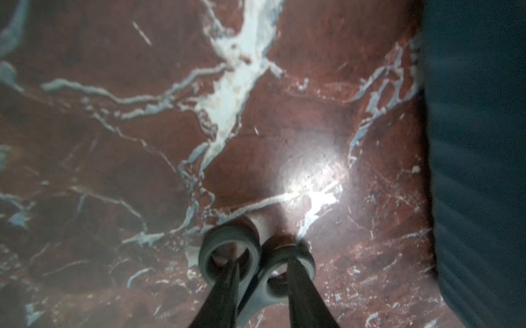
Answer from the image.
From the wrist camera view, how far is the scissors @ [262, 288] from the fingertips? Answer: 1.7 centimetres
